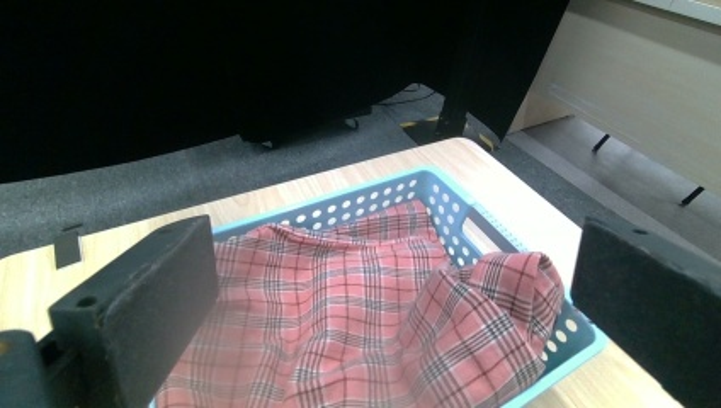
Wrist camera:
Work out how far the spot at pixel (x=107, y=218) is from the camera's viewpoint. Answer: 1.27 metres
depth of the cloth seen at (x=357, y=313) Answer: 0.29 metres
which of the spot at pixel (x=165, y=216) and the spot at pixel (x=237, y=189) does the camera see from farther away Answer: the spot at pixel (x=237, y=189)
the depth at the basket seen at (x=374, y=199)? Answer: 0.36 metres
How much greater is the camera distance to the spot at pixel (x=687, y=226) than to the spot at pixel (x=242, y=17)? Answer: 0.32 metres
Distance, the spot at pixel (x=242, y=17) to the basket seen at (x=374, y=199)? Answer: 1.00 metres
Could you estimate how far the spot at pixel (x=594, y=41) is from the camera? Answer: 1.38 metres
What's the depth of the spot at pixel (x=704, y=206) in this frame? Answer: 1.52 metres
